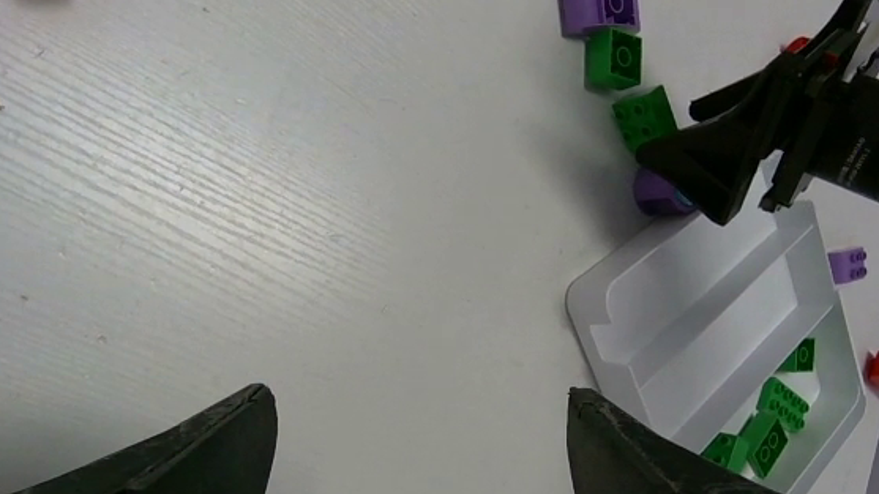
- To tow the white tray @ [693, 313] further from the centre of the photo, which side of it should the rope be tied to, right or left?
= right
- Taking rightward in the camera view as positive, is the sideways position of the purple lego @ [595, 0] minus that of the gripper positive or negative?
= positive
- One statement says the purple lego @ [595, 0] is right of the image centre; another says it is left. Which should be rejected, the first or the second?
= the second
